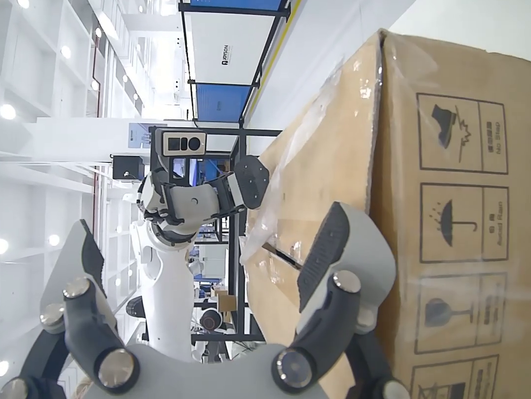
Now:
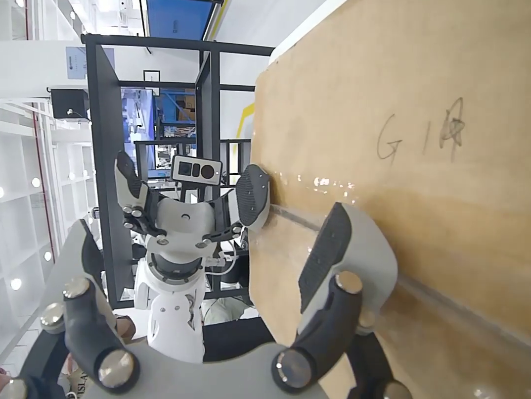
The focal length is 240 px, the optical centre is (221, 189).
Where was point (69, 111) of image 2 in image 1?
[125, 173]
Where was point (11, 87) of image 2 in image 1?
[81, 152]
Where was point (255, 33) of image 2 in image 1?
[285, 109]
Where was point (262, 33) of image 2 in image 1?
[291, 110]
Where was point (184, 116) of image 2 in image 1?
hidden
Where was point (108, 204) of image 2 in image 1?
hidden
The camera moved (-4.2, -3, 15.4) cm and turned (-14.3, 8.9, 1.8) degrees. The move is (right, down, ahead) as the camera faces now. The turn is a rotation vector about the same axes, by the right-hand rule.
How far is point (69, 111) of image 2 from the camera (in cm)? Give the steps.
Same point in image 1: (125, 173)
Lens distortion: small
With the camera's turn undone = (125, 173) rotated by (14.3, -8.9, -1.8) degrees = (70, 111)
Parallax in x = 70 - 69 = 1 px, too small to triangulate
Estimated depth: about 319.0 cm
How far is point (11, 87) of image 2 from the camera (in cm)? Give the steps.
Same point in image 1: (81, 152)
Lens distortion: too large to triangulate
Estimated depth: about 286.9 cm
